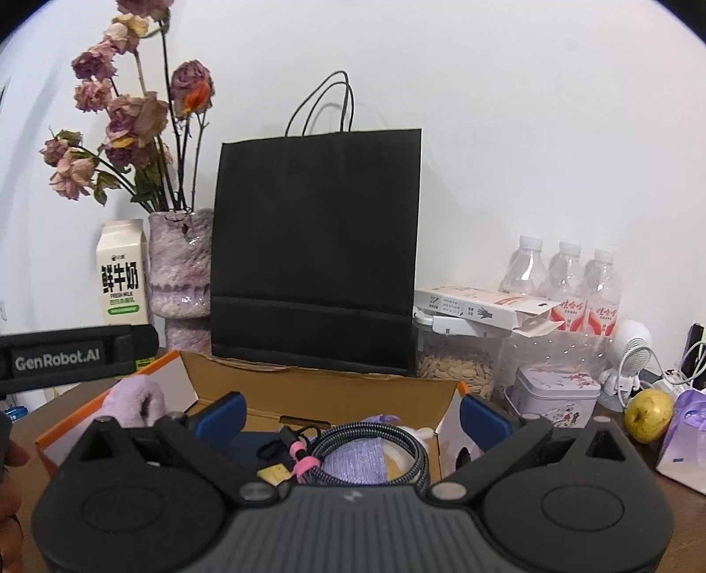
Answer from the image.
- Would the seed jar at [459, 366] be more than 190 millimetres from the camera in this shot?
A: Yes B: No
- A
- Depth to the black paper bag at [316, 251], please.
A: 202 millimetres B: 360 millimetres
- B
- Estimate the distance from the camera to point [298, 376].
A: 549 millimetres B: 345 millimetres C: 1392 millimetres D: 874 millimetres
- B
- Does the camera see the purple cloth at [355, 463] at a greater distance than the tin at [558, 397]?
A: Yes B: No
- B
- Could you check if point [406, 81] is closer to the camera than 800 millimetres?
A: No B: Yes
- B
- How far off is the small fan at [631, 353] from whoever took this picture?
A: 346 millimetres B: 178 millimetres C: 672 millimetres
- A
- Between the purple cloth at [355, 463] and the tin at [558, 397], how far is it?
A: 416 millimetres B: 260 millimetres C: 667 millimetres D: 1068 millimetres
- B
